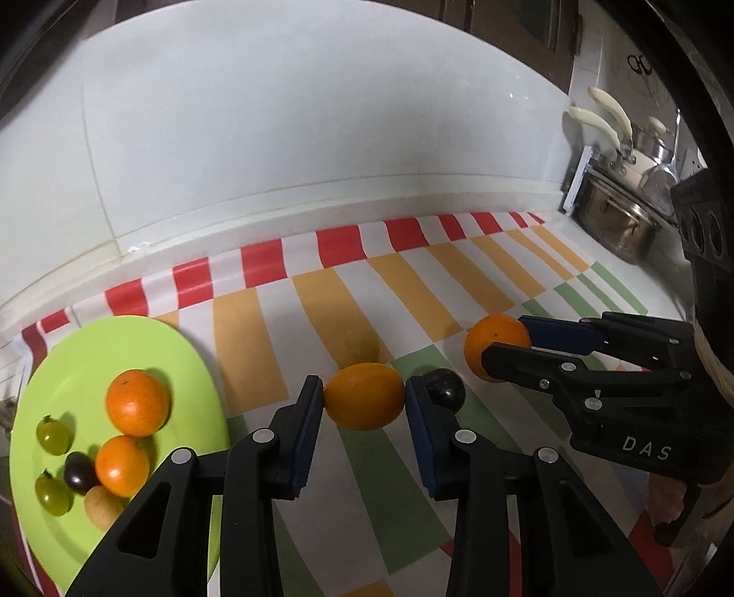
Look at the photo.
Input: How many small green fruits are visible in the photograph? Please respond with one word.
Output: Two
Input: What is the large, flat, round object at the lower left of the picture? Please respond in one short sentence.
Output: It is a lime-green plate.
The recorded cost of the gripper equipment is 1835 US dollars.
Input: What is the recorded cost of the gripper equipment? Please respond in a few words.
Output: 1835 US dollars
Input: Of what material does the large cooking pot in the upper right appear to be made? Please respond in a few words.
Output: Shiny, silver-coloured metal
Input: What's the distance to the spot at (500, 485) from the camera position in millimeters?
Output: 54 mm.
